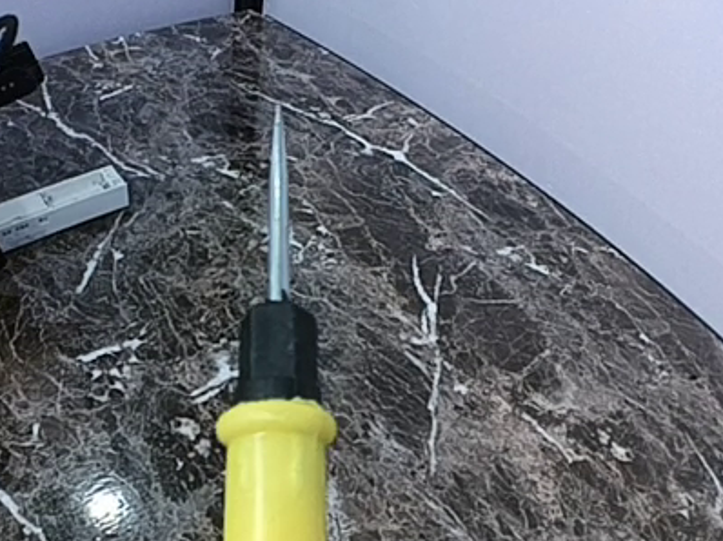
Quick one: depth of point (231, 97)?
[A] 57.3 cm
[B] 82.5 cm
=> [A] 57.3 cm
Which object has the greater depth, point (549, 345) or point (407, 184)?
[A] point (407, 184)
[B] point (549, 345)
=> [A] point (407, 184)
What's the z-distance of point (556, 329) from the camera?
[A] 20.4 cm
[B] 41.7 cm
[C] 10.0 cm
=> [B] 41.7 cm
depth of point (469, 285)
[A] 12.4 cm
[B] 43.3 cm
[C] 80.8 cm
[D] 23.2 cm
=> [B] 43.3 cm
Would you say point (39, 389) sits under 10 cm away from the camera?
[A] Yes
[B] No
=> [B] No
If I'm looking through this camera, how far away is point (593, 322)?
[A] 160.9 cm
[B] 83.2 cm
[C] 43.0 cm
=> [C] 43.0 cm
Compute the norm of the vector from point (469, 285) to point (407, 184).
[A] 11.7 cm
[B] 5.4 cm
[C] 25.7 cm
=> [A] 11.7 cm
